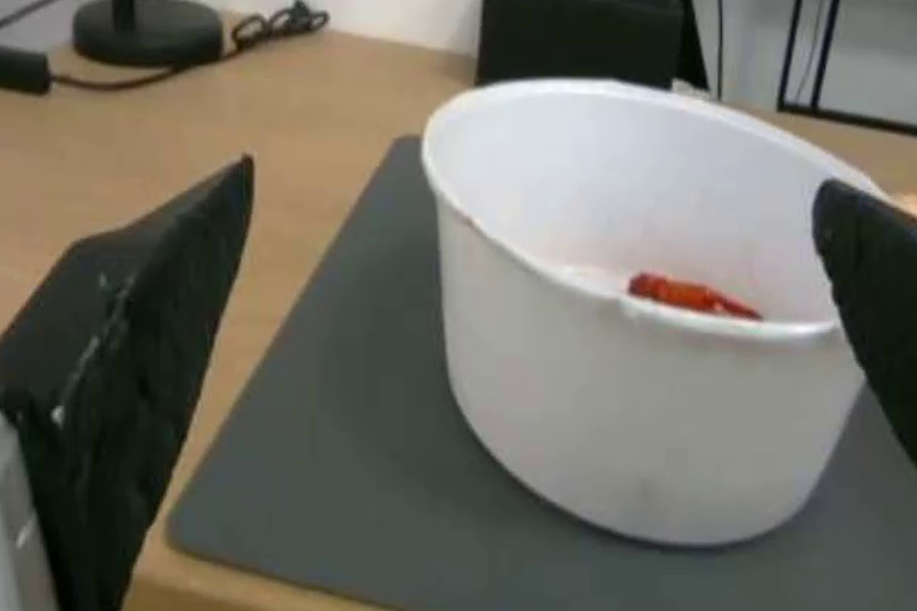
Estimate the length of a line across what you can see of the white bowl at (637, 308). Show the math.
True size ≈ 21.7 cm
Edge pixels: (618, 532), (656, 92)
Size in pixels = √((656 - 618)² + (532 - 92)²) = 442 px
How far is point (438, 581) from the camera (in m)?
0.280
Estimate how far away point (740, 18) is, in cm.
293.4
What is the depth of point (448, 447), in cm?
33.8
